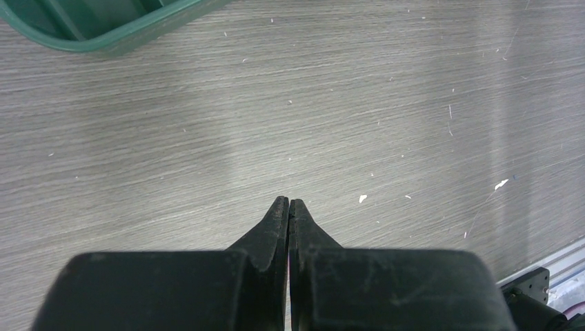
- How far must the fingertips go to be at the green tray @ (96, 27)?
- Distance is 0.187 m.
